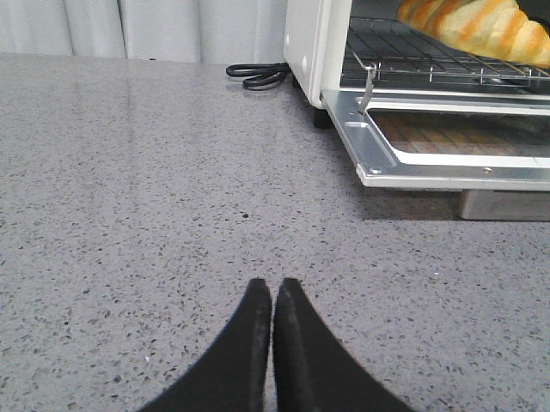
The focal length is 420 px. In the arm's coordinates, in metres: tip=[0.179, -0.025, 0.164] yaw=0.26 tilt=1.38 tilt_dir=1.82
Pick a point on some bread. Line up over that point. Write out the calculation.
Bread: at (493, 29)
Going straight down, the gripper lands: below the image
Error right in the image ≈ 0.189 m
Error up in the image ≈ 0.306 m
Image right, in the arm's axes = (cos(yaw), sin(yaw)) = (cos(0.26), sin(0.26)) = (0.966, 0.257)
Image up, in the arm's axes = (-sin(yaw), cos(yaw)) = (-0.257, 0.966)
Move = error right × image right + error up × image up = 0.189 × (0.966, 0.257) + 0.306 × (-0.257, 0.966) = (0.104, 0.344) m
Target = tip + move = (0.179, -0.025) + (0.104, 0.344) = (0.283, 0.319) m
Distance to move = √(0.104² + 0.344²) = 0.359 m
Lined up before moving (within 0.02 m)? 0.359 ≥ 0.02, so no
